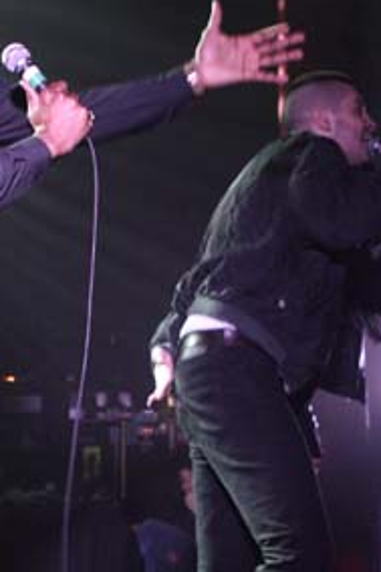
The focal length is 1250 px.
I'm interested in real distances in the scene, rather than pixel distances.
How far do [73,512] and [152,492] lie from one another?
2213mm

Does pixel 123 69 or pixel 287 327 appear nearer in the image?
pixel 287 327

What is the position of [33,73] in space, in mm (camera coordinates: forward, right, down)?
(2610, -328, -443)

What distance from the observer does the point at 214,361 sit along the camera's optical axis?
3.18 m

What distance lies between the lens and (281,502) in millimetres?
2998

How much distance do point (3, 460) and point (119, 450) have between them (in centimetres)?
134

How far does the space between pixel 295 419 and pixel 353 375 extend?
1.42 feet

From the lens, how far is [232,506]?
10.9 feet

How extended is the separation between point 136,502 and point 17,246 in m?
4.19

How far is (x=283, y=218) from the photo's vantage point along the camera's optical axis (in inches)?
131

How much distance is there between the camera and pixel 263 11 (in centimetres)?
1071

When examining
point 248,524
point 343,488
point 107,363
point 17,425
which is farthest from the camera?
point 107,363

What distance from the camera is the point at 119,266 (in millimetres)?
13962

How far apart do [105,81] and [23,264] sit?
7.43 ft

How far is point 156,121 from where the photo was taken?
3031 mm

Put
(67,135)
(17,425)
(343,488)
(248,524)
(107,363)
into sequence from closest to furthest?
(67,135) < (248,524) < (343,488) < (17,425) < (107,363)

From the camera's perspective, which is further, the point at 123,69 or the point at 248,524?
the point at 123,69

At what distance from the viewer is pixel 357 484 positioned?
6.67 metres

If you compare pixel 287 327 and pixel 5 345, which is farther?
pixel 5 345

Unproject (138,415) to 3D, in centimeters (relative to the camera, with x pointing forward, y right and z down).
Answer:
(982, -41, 102)

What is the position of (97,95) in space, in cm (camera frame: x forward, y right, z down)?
(299, -22, -45)

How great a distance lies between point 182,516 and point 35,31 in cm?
464

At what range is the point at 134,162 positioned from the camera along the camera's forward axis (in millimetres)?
13159
